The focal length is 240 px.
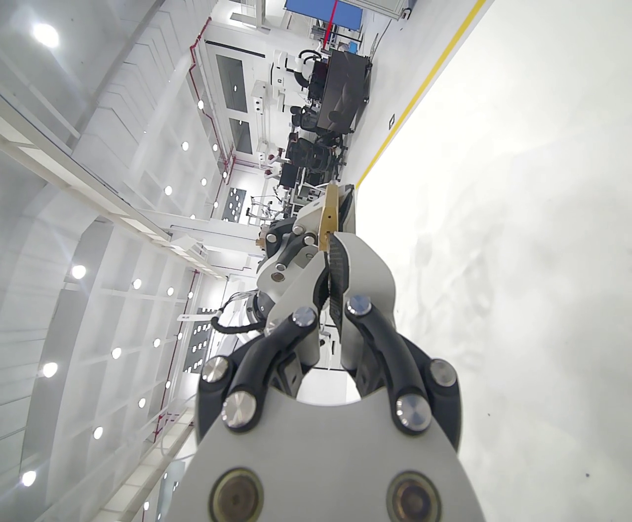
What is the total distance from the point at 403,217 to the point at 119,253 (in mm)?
4540

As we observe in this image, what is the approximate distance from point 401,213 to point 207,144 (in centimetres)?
620.9

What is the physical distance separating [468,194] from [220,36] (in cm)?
627.4

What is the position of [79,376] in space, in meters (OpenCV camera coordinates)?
(-3.445, 1.826, 3.014)

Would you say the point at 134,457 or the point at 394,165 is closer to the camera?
the point at 394,165

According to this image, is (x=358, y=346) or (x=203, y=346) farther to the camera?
(x=203, y=346)

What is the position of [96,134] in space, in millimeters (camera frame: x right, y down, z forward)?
(-2782, -1414, 2680)

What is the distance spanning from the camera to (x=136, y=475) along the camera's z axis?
3889 mm

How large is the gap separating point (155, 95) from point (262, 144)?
8.759 feet

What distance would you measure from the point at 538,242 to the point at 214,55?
653.6 centimetres

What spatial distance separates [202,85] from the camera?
4719mm

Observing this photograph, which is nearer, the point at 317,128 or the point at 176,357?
the point at 317,128

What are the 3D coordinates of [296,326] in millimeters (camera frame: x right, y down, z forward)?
(-8, 27, 81)

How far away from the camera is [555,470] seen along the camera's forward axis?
0.13 metres

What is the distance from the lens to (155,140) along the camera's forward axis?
376.0cm

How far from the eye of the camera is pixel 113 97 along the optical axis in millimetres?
2841

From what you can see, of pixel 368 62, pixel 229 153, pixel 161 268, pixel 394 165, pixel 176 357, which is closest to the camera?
pixel 394 165

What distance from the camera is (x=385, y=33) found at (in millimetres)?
3013

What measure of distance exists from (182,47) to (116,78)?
5.174 ft

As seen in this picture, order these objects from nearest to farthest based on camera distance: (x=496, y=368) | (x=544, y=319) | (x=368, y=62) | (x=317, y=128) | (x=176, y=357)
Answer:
1. (x=544, y=319)
2. (x=496, y=368)
3. (x=368, y=62)
4. (x=317, y=128)
5. (x=176, y=357)

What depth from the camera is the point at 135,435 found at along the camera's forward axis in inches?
169.14

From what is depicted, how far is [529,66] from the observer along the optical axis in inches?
7.89

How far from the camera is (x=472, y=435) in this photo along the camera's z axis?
206 mm
